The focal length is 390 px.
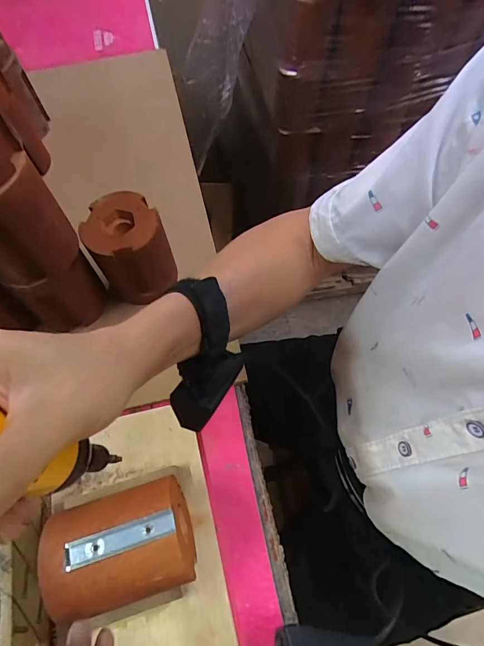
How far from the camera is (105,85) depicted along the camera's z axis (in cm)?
57.6

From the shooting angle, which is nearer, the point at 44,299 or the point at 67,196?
the point at 44,299

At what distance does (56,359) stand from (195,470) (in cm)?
24.0

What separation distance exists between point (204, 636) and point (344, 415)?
0.224 m

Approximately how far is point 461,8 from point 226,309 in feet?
1.988

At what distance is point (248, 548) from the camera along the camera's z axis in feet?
1.149

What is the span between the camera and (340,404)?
0.396 metres

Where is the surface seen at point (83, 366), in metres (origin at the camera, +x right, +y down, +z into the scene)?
(-0.074, 0.020, 0.179)

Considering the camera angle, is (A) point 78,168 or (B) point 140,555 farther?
(A) point 78,168

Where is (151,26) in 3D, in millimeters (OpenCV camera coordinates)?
(-128, -422, 548)

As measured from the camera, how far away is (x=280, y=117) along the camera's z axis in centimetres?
67.5

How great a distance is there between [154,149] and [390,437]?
25.86 inches

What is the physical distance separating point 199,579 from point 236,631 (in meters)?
0.049

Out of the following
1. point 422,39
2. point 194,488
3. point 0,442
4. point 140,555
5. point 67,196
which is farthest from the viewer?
point 67,196

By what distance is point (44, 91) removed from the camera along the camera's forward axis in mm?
596

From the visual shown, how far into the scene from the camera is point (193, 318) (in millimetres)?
255

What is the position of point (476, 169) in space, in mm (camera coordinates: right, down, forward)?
(140, -92, 231)

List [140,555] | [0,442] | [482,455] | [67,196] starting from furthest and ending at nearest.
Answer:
[67,196] → [140,555] → [482,455] → [0,442]

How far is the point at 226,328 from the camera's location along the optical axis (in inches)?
10.78

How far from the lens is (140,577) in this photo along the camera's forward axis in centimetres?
27.5

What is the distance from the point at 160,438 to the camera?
0.391 meters

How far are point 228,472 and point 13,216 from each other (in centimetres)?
28.7

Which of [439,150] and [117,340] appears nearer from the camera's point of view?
[117,340]
